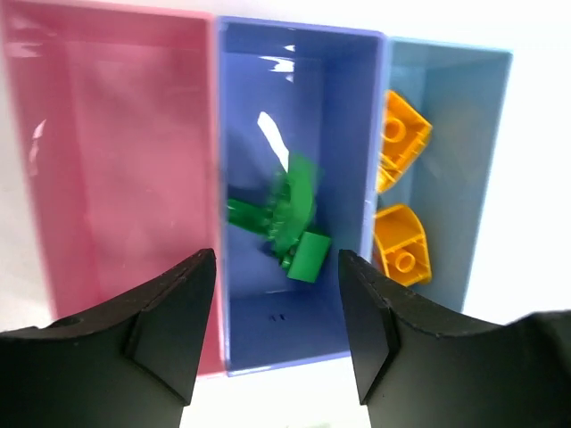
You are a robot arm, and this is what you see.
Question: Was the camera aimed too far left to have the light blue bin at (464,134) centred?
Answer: Yes

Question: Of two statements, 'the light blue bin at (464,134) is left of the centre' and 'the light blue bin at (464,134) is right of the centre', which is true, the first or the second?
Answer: The second

